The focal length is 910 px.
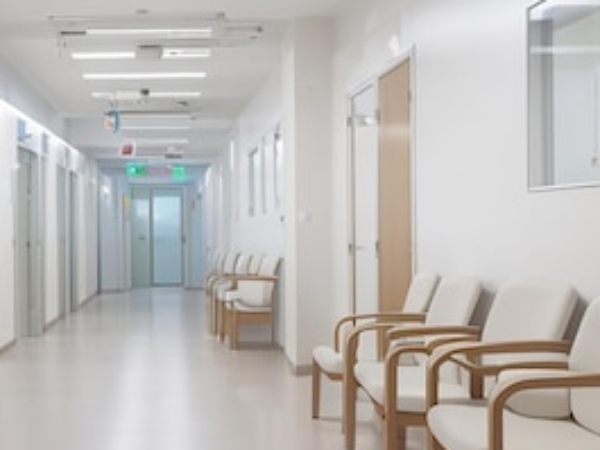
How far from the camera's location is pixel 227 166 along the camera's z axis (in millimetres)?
17834

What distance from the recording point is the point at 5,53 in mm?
9526

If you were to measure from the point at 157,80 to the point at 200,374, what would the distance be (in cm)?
450

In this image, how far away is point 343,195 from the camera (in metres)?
8.33

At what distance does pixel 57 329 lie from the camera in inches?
500

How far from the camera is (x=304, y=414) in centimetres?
676

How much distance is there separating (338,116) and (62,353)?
13.6 ft

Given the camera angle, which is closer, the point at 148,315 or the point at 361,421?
the point at 361,421

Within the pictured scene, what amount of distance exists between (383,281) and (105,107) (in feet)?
26.3

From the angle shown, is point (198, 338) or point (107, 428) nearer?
point (107, 428)

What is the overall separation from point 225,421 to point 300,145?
127 inches

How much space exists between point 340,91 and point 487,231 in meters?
3.43

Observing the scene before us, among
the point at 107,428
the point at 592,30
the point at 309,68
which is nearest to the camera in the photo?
the point at 592,30

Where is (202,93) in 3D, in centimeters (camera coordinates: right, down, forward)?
(-139, -186, 1281)

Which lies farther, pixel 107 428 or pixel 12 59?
pixel 12 59

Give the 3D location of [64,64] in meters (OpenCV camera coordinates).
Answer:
(-2.70, -1.85, 10.17)

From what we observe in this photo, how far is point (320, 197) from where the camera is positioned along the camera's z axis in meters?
8.71

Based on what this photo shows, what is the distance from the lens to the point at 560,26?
458 centimetres

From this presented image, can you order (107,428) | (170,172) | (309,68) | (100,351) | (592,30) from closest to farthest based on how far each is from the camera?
(592,30) → (107,428) → (309,68) → (100,351) → (170,172)

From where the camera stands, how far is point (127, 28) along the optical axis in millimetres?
8320

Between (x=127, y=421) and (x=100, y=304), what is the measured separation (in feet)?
37.6

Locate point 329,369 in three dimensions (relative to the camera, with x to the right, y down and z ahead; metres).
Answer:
(0.18, 0.95, 6.04)

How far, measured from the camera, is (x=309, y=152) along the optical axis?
8.73 meters
